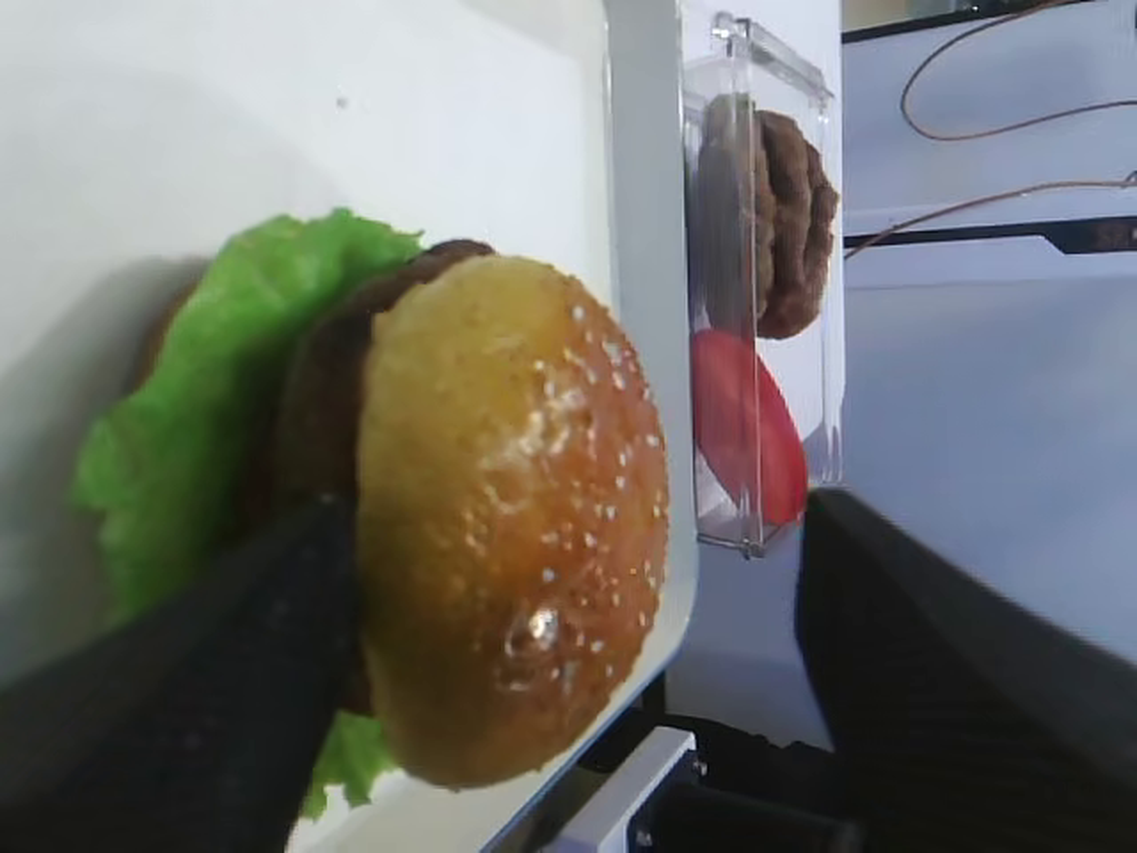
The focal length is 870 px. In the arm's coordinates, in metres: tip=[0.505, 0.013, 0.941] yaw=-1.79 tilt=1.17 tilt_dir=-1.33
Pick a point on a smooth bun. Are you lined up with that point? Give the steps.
Smooth bun: pixel (510, 471)
Where the gripper would land if lowered vertically: (577, 587)
Error right in the picture ~ -0.012 m
Error up in the picture ~ 0.016 m
Picture right, in the arm's axes = (cos(yaw), sin(yaw)) = (cos(-1.79), sin(-1.79)) = (-0.217, -0.976)
Picture up, in the arm's axes = (-sin(yaw), cos(yaw)) = (0.976, -0.217)
Move = error right * picture right + error up * picture up = -0.012 * (-0.217, -0.976) + 0.016 * (0.976, -0.217) = (0.018, 0.008) m
New position = tip + move = (0.505, 0.013) + (0.018, 0.008) = (0.523, 0.021) m
Length of the move = sqrt(0.018**2 + 0.008**2) = 0.01970 m
Lined up (within 0.02 m)? 0.01970 < 0.02, so yes
